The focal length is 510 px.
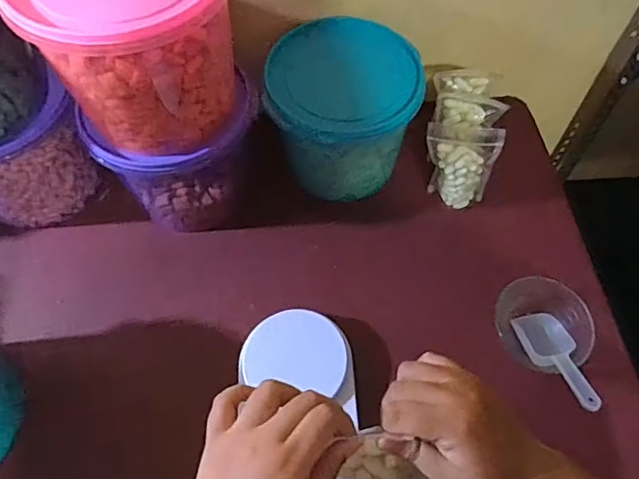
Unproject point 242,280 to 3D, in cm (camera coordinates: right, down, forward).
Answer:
(-12.9, 6.8, 89.1)

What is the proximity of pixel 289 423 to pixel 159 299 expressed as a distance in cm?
56.8

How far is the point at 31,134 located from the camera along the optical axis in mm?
625

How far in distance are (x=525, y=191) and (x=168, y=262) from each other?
62.4cm

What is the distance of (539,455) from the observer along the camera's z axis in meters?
0.361

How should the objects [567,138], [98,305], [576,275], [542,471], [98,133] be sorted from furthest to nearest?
[567,138] → [98,305] → [576,275] → [98,133] → [542,471]

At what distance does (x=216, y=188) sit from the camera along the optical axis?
69.9cm

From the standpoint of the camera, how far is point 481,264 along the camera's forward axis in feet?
2.568

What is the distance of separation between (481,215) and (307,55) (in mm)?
347

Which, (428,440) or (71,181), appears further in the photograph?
(71,181)

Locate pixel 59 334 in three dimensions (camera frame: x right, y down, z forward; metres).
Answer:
(-0.357, 0.130, 0.746)

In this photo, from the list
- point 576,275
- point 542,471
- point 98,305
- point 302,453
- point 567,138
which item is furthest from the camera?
point 567,138

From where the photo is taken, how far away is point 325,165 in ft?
2.289

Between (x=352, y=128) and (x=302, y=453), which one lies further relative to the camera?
(x=352, y=128)

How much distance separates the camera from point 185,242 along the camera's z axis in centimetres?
85.4

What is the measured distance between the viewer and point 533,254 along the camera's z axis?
0.726 m

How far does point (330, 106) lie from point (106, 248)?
0.407m

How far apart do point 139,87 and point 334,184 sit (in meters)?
0.314

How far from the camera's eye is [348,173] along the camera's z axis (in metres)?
0.713

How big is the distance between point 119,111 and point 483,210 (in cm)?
51.3

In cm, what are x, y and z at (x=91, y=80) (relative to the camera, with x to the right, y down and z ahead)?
(-21.5, -15.2, 49.5)

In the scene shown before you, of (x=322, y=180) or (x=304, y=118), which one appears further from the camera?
(x=322, y=180)

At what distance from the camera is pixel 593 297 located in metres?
0.683
